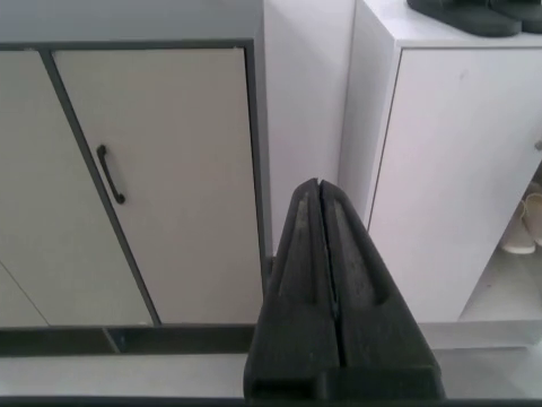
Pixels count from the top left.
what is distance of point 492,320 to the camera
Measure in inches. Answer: ~31.7 in.
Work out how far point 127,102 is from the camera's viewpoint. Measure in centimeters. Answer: ~49.2 cm.
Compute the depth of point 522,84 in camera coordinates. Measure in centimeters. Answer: ~46.9 cm.
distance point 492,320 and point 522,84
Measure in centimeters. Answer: ~56.7 cm.
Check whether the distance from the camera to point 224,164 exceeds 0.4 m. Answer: Yes.
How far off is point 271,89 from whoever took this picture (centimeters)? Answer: ~74.3 cm.
